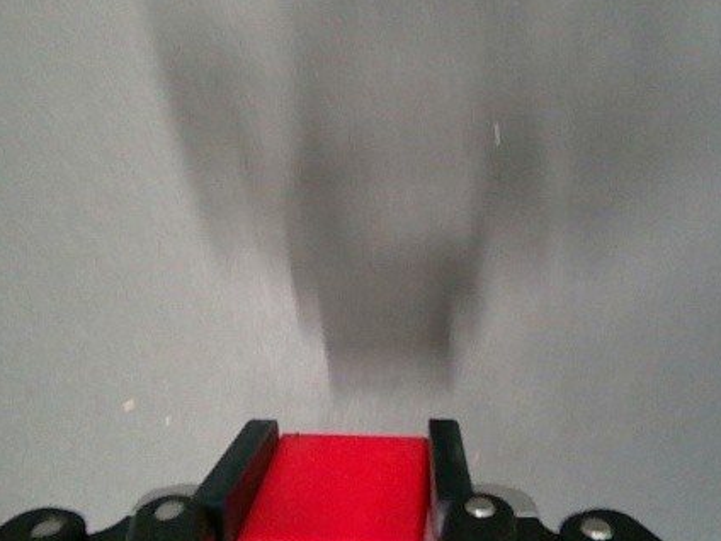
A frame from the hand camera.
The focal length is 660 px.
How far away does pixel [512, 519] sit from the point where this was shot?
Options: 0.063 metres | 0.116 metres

0.116 metres

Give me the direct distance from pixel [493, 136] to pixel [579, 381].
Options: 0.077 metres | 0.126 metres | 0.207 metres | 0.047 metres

0.077 metres

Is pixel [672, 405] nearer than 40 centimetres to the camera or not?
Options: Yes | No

Yes

